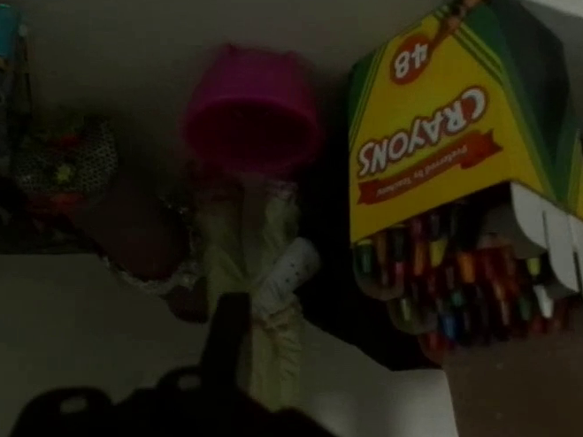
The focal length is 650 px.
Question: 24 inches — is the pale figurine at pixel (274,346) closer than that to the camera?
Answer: yes

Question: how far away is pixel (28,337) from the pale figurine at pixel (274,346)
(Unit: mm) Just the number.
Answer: 262

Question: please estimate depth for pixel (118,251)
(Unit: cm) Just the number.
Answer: 35.1

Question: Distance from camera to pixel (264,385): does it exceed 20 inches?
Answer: no

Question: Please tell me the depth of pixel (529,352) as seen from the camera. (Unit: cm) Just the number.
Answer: 24.0

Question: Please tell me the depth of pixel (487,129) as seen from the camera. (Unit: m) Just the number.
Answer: 0.214

